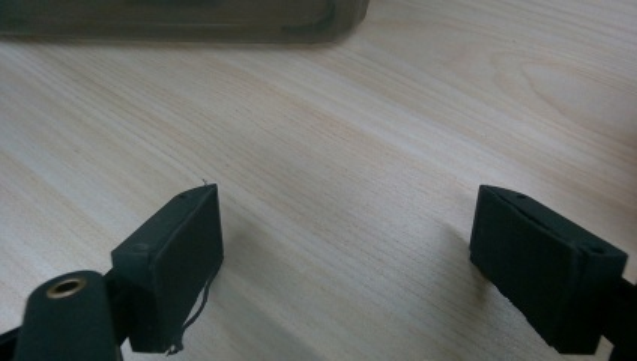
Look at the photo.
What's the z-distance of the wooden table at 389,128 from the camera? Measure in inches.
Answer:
5.0
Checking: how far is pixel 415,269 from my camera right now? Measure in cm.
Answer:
10.0
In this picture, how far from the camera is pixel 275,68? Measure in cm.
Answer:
14.3
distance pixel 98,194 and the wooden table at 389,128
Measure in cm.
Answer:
10.8
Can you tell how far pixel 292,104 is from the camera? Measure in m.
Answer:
0.133
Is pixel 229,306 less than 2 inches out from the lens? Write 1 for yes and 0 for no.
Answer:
0
